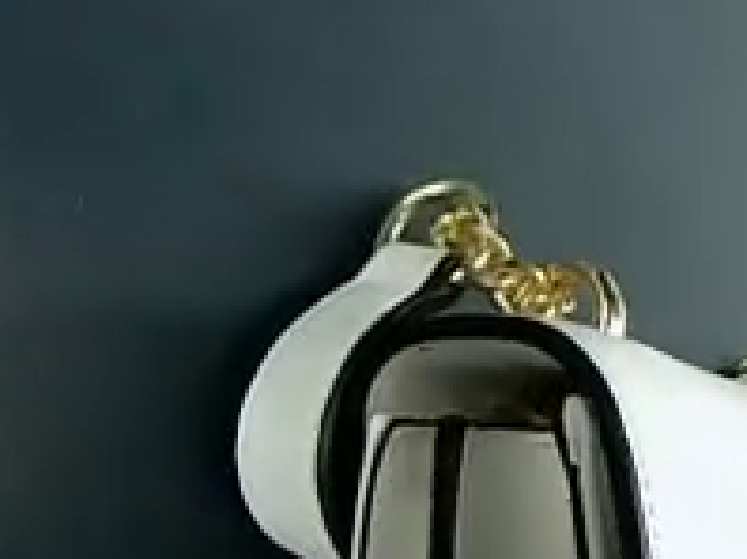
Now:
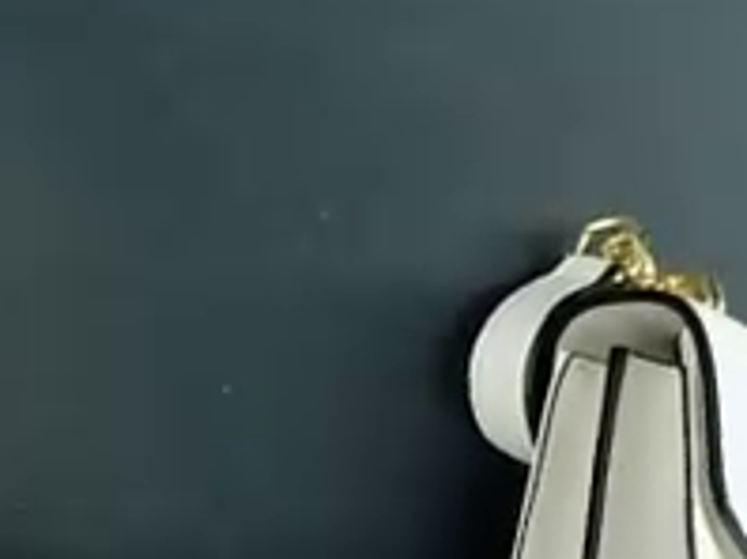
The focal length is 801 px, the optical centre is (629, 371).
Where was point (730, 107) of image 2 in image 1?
[604, 2]
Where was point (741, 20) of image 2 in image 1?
out of view
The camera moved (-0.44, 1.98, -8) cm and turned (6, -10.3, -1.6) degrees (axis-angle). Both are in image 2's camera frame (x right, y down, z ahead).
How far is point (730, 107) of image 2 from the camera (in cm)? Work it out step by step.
Match in image 1: (604, 2)
Lens distortion: too large to triangulate
Depth by eye ≈ 32.2 cm
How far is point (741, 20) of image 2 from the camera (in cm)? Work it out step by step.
Match in image 1: out of view, so can't triangulate
Depth by eye ≈ 33.9 cm
